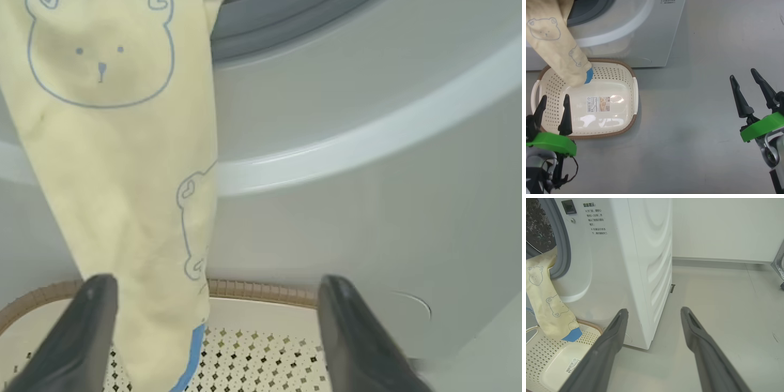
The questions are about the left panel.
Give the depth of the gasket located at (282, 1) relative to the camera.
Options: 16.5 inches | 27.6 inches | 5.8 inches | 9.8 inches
9.8 inches
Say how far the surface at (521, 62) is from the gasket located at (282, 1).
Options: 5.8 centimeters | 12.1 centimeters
12.1 centimeters
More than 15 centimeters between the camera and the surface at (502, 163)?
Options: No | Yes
Yes
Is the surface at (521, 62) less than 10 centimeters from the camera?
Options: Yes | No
No
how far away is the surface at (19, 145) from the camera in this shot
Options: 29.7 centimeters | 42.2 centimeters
29.7 centimeters
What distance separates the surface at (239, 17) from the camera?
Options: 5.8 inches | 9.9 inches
9.9 inches
